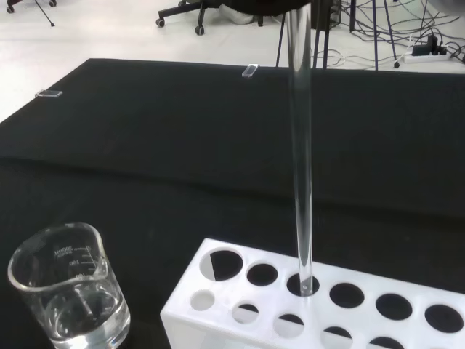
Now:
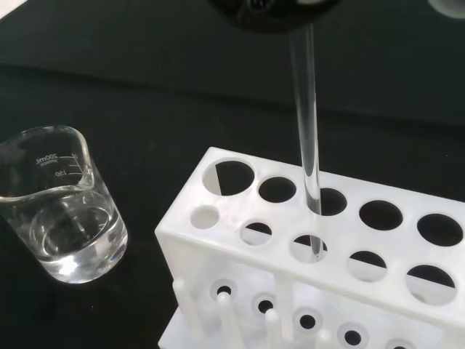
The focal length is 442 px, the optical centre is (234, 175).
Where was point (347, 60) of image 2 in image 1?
[319, 155]
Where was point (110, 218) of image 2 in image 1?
[116, 302]
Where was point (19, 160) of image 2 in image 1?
[40, 252]
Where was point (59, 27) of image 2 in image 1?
[65, 125]
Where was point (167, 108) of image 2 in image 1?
[163, 199]
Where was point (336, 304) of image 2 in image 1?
out of view
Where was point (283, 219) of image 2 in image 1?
[268, 300]
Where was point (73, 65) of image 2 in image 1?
[77, 161]
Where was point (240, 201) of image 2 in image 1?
[232, 285]
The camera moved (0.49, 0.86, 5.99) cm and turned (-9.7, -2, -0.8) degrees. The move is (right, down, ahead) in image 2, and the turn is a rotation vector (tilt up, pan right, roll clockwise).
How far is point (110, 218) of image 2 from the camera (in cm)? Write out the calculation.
Same point in image 1: (116, 302)
Lens distortion: small
Corrected for the turn = (116, 302) rotated by (9.7, 2, 0.8) degrees = (135, 222)
Shift in x = 135 - 110 = 25 px
Pixels from centre = 135 - 234 = -99 px
Depth = (focal length * move right - pixels from centre * move ahead) / shift = (442 * 0.49 - (-99) * 5.99) / 25 = (216.58 - (-593.01)) / 25 = 809.59 / 25 = 32.4 cm
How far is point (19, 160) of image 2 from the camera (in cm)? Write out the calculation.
Same point in image 1: (40, 252)
Lens distortion: small
Corrected for the turn = (40, 252) rotated by (9.7, 2, 0.8) degrees = (60, 173)
Shift in x = 60 - 19 = 41 px
Pixels from centre = 60 - 234 = -174 px
Depth = (focal length * move right - pixels from centre * move ahead) / shift = (442 * 0.49 - (-174) * 5.99) / 41 = (216.58 - (-1042.26)) / 41 = 1258.84 / 41 = 30.7 cm
